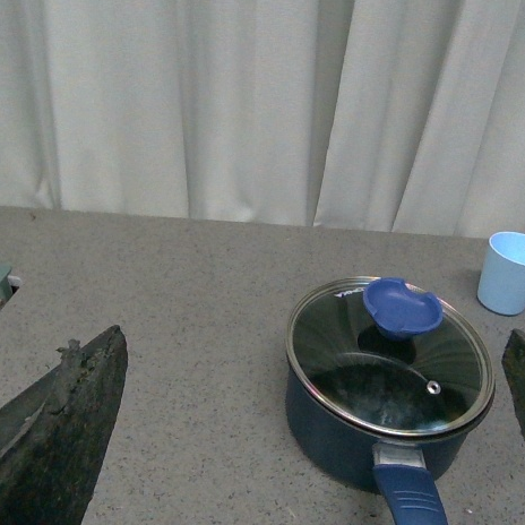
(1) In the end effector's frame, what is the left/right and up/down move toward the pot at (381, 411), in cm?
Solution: right 7 and down 18
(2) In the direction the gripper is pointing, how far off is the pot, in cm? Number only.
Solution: 14
